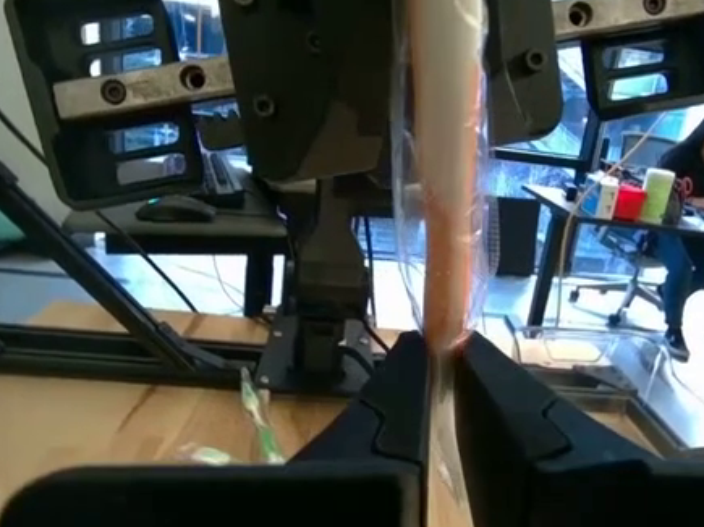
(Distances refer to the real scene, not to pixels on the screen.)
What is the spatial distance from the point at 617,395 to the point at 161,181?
590 mm

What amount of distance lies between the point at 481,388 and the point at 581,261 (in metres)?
3.614

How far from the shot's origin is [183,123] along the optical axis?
0.465 ft

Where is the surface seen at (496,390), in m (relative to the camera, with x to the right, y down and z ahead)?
(0.021, 0.018, 0.075)

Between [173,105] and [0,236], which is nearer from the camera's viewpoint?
[173,105]

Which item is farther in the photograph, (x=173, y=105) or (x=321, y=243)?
(x=321, y=243)

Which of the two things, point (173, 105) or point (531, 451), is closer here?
point (531, 451)

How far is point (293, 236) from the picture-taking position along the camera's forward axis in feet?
1.793

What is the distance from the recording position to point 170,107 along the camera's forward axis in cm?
14.0

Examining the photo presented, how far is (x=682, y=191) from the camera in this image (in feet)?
6.974

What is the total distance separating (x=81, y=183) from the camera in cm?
14.4

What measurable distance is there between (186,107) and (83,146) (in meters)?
0.030

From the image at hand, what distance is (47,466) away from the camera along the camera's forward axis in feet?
1.442

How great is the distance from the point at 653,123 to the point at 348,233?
3438 millimetres

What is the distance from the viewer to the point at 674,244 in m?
2.845

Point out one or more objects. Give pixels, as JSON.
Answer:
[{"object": "orange brush", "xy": [442, 147]}]

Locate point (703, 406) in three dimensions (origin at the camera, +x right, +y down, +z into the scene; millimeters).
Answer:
(1599, 653, 2254)

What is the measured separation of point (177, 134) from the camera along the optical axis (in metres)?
0.144
